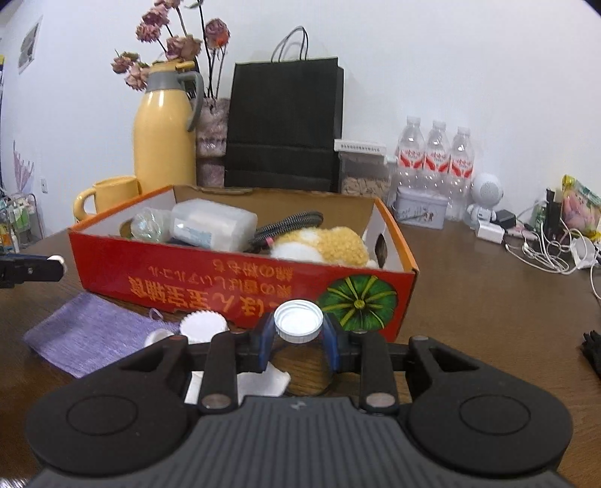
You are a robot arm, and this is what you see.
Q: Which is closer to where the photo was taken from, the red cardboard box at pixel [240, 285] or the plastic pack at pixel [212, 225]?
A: The red cardboard box.
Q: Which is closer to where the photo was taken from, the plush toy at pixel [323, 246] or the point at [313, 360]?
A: The point at [313, 360].
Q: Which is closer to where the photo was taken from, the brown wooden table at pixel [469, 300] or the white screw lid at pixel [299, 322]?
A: The white screw lid.
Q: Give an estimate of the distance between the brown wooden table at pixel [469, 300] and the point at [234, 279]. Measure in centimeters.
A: Approximately 25.8 centimeters.
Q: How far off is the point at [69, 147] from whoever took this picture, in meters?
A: Approximately 0.907 meters.
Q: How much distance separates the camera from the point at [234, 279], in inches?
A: Approximately 7.9 inches.
